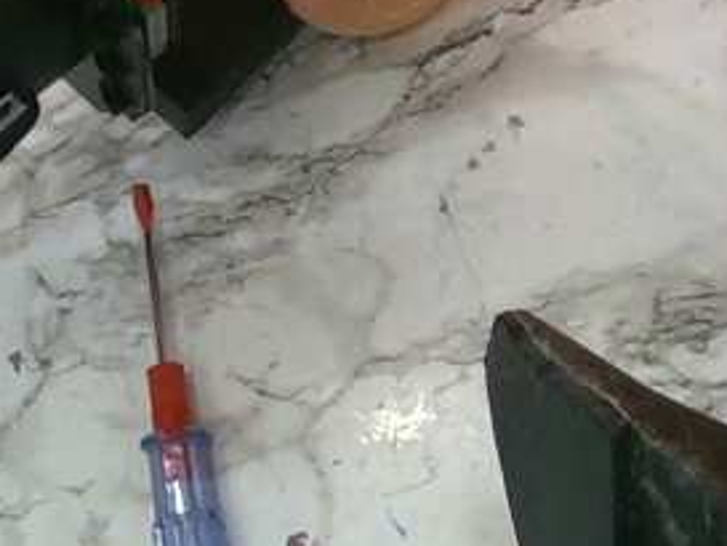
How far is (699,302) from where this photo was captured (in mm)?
307

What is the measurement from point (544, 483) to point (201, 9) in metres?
0.286

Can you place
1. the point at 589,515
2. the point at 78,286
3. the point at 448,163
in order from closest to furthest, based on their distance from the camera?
the point at 589,515, the point at 448,163, the point at 78,286

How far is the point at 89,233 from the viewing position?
421 mm

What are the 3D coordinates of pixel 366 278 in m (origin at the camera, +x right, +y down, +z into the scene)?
(0.000, 0.001, 0.357)

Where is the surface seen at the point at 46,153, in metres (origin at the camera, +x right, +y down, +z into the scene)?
(-0.138, -0.052, 0.443)

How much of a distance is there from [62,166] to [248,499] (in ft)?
0.559

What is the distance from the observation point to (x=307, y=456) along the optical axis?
353 millimetres

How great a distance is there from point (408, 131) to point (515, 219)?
0.052 m

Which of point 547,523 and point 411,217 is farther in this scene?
point 411,217

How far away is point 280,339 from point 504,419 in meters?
0.227

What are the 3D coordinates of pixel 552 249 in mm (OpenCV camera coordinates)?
(58, -8, 330)

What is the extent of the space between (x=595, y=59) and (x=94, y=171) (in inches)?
8.18

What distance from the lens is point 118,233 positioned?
1.358 ft

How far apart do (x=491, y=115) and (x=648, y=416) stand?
253 mm

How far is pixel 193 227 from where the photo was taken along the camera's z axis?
1.301 ft

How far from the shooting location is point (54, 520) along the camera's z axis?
0.396 metres

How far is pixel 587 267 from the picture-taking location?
32.4 cm

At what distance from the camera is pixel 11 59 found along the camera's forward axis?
0.289 metres

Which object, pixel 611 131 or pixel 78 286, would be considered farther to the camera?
pixel 78 286

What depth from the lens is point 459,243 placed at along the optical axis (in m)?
0.344

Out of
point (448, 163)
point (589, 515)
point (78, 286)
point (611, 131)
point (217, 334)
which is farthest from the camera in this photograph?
point (78, 286)

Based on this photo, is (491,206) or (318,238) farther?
(318,238)
